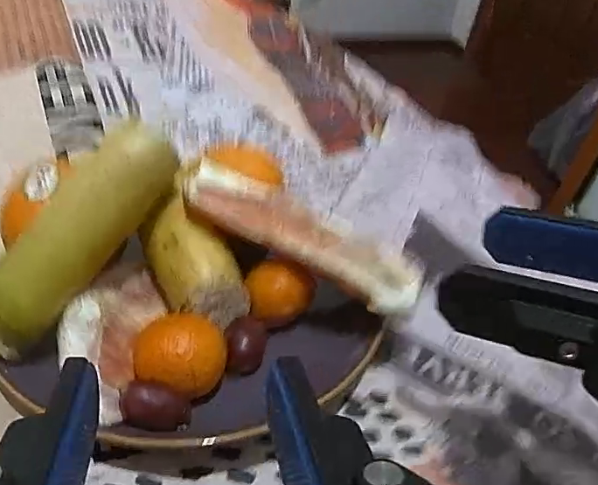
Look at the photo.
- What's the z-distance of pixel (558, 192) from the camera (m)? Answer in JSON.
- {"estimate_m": 1.369}
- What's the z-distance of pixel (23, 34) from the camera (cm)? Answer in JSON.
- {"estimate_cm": 39.6}
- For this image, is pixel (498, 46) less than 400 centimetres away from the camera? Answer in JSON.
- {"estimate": true}
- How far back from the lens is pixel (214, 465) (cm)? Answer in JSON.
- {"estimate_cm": 20.1}
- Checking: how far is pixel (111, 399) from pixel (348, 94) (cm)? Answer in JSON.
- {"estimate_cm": 38.7}
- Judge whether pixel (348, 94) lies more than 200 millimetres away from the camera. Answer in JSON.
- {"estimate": true}
